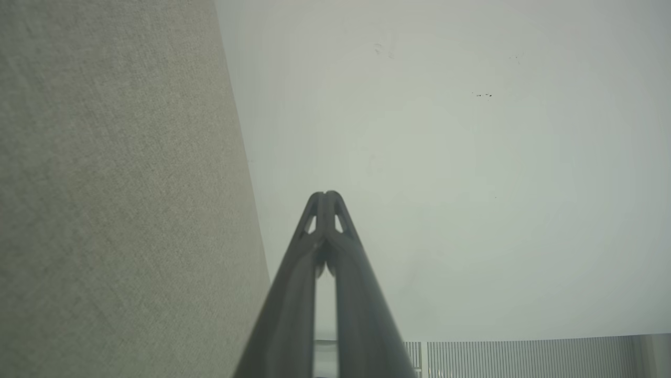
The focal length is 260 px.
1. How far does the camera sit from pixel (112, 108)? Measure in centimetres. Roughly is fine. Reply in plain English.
Pixel (112, 108) appears at a camera distance of 15 centimeters.
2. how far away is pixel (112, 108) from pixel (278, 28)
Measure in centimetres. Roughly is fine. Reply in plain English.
Straight-line distance, pixel (278, 28) to pixel (112, 108): 46 centimeters.
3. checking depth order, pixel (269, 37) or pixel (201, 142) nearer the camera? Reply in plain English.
Of pixel (269, 37) and pixel (201, 142), nearest the camera position is pixel (201, 142).
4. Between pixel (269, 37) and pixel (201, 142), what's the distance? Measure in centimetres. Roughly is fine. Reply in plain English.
The Euclidean distance from pixel (269, 37) to pixel (201, 142) measures 38 centimeters.
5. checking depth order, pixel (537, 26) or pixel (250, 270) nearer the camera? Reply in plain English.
Comparing pixel (537, 26) and pixel (250, 270), the smaller distance from the camera belongs to pixel (250, 270).
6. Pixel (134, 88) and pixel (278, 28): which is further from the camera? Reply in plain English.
Of pixel (134, 88) and pixel (278, 28), the one sitting further away is pixel (278, 28).
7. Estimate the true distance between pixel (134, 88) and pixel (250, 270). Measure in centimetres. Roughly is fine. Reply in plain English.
A straight line from pixel (134, 88) to pixel (250, 270) would be 29 centimeters long.
